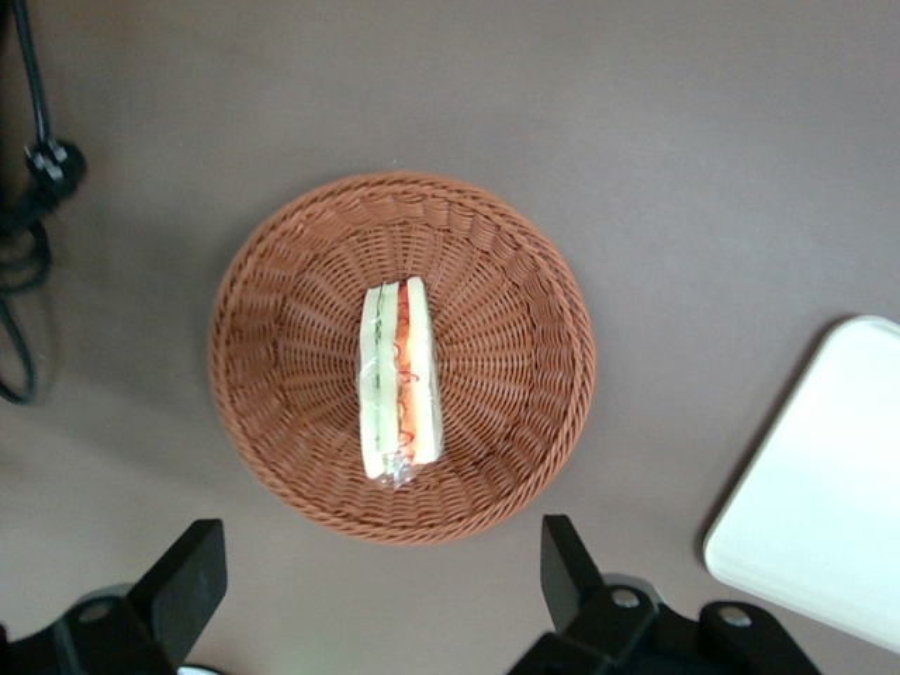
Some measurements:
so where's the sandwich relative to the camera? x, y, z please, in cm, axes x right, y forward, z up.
(-3.7, 37.3, -2.4)

